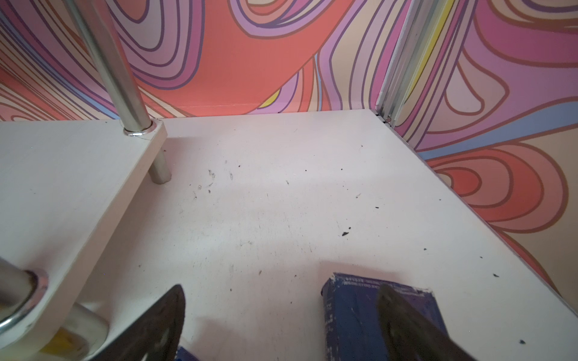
### What's the camera depth reading for point <231, 62>? Report lengths in cm.
36 centimeters

### how far away is point <289, 131> from the camera in this shot
Report lengths in cm.
35 centimeters

### Camera-to-point <510, 219> range? Report lengths in cm.
25 centimeters

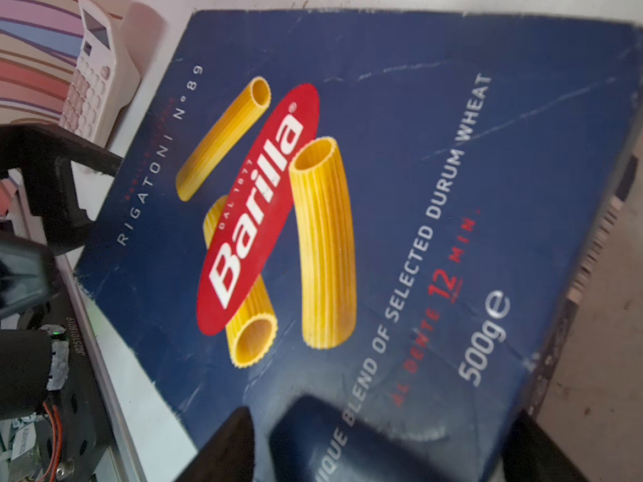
### What's the camera depth reading for point <203, 234>? Report lengths in cm.
15 centimeters

### how far away is point <117, 444> from the camera in this shot
Report lengths in cm.
29 centimeters

### Camera-to-point <83, 116> range? Report lengths in cm.
40 centimeters

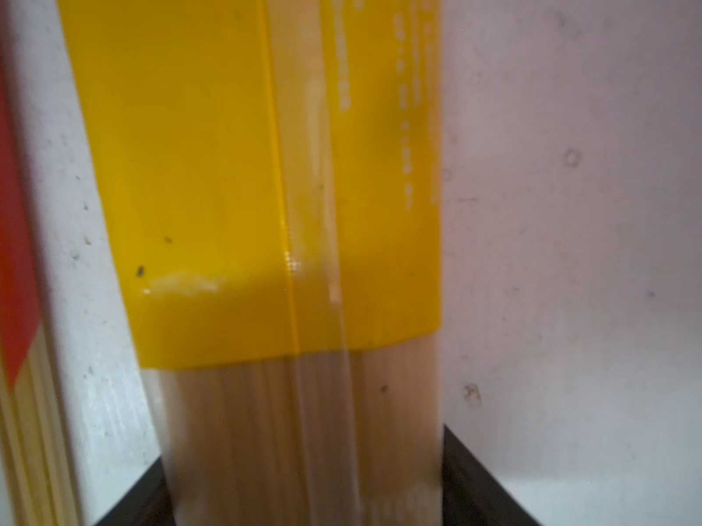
### What's the camera depth reading for point <11, 307>? Report lengths in cm.
7 centimeters

### how far away is point <512, 302> from the camera in this shot
Report lengths in cm.
10 centimeters

### Camera-to-point <533, 92> range? Report lengths in cm.
9 centimeters

